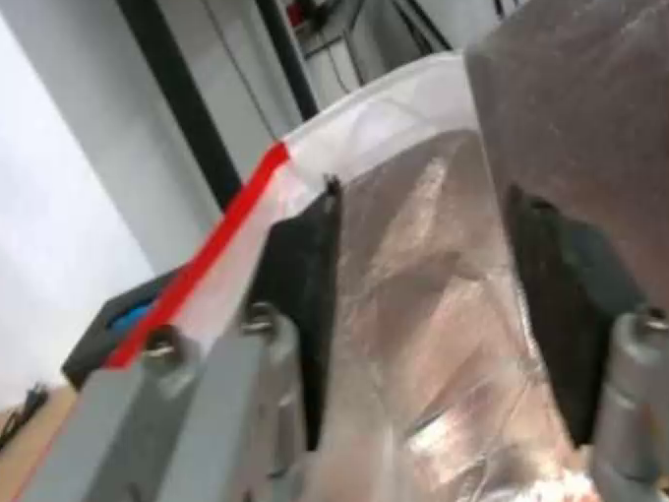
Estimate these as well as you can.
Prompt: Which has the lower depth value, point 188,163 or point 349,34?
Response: point 188,163

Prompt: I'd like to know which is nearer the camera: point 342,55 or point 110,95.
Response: point 110,95

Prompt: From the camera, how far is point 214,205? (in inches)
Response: 37.8

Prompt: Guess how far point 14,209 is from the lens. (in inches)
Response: 30.0

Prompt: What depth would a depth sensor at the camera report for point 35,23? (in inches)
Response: 26.5

